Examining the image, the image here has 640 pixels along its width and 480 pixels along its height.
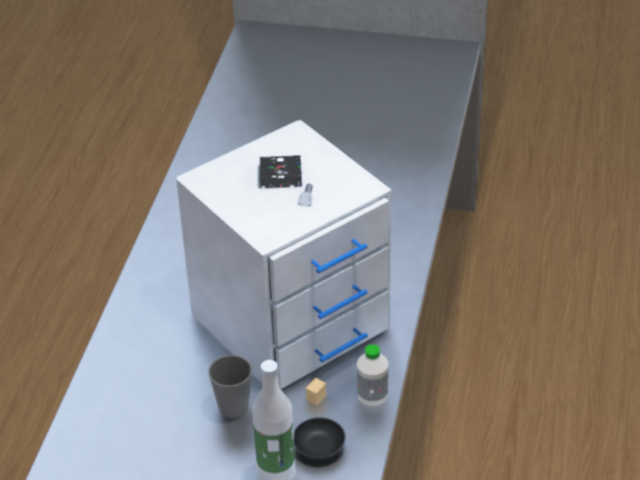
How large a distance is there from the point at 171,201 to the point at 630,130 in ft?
5.994

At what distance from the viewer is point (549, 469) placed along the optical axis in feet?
12.180

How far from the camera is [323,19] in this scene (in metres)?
4.147

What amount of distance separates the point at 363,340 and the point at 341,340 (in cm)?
7.0

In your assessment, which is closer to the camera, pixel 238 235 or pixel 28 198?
pixel 238 235

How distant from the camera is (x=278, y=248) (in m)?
2.868

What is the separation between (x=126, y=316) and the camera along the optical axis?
10.792 ft

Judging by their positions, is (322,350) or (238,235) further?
(322,350)

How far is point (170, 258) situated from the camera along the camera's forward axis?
11.266 ft

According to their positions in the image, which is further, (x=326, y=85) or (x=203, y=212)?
(x=326, y=85)

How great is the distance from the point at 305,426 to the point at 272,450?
17.8 cm

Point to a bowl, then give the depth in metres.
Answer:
(319,438), 2.997 metres

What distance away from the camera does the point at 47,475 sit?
9.667ft

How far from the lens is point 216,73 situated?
4.005 metres

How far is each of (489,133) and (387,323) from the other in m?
1.706

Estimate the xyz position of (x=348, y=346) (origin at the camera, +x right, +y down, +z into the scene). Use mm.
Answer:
(60, 224, 3103)

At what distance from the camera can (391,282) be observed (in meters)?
3.352

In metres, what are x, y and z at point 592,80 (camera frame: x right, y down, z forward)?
(0.923, -0.540, 4.994)

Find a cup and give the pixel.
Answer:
(231, 384)
